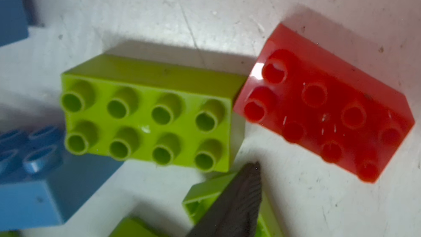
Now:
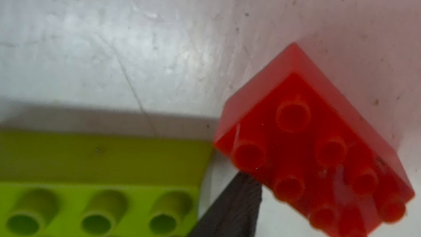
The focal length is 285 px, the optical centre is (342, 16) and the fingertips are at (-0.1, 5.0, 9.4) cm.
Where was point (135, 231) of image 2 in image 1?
[187, 131]
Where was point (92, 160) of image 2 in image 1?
[161, 76]
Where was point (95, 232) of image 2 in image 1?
[160, 122]
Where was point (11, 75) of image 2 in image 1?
[113, 14]
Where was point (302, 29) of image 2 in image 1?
out of view
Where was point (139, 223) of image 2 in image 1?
[189, 120]
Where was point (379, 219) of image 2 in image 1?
[380, 145]
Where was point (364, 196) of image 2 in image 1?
[365, 131]
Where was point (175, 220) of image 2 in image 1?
[214, 120]
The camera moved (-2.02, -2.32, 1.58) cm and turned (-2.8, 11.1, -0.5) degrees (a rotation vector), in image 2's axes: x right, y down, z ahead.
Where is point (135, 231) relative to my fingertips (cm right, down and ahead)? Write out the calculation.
Same point in image 1: (187, 131)
Lens distortion: small
Corrected for the turn = (187, 131) rotated by (2.8, -11.1, 0.5) degrees = (109, 128)
Shift in y = 128 - 231 = -103 px
Pixels from centre = 128 - 16 = 112 px
Depth = (focal length * move down - pixels from centre * move ahead) / shift = (285 * (-2.32) - 112 * 1.58) / (-103) = (-661.2 - 176.96) / (-103) = -838.16 / (-103) = 8.1 cm
Right of the camera ≈ -5.9 cm
Down from the camera ≈ 5.8 cm
Offset = (right, down, depth) - fingertips = (-5.9, 5.8, 8.1) - (-0.1, 5.0, 9.4) = (-5.8, 0.8, -1.3) cm
Would the fingertips close on that exact spot? no
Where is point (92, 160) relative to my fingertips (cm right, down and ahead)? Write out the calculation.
Same point in image 1: (161, 76)
Lens distortion: small
Corrected for the turn = (161, 76) rotated by (2.8, -11.1, 0.5) degrees = (73, 68)
Shift in y = 68 - 160 = -92 px
Pixels from centre = 68 - 16 = 52 px
Depth = (focal length * move down - pixels from centre * move ahead) / shift = (285 * (-2.32) - 52 * 1.58) / (-92) = (-661.2 - 82.16) / (-92) = -743.36 / (-92) = 8.1 cm
Right of the camera ≈ -7.1 cm
Down from the camera ≈ 3.8 cm
Offset = (right, down, depth) - fingertips = (-7.1, 3.8, 8.1) - (-0.1, 5.0, 9.4) = (-7.0, -1.2, -1.3) cm
Would the fingertips close on that exact spot? no
